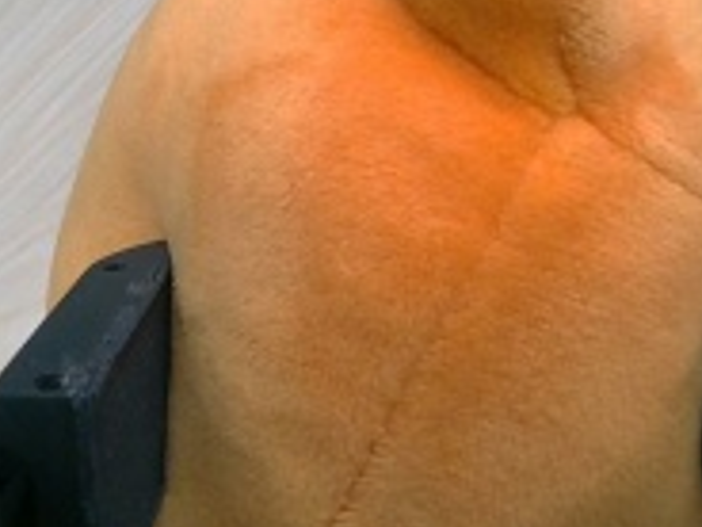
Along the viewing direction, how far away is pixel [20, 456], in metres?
0.067 metres.

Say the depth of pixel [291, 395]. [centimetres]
7.7 centimetres.

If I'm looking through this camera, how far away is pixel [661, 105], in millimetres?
76 millimetres.

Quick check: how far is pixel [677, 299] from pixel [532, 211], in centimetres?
1.7 centimetres.

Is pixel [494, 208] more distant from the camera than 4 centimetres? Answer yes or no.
Yes.

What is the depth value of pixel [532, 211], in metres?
0.074 metres.

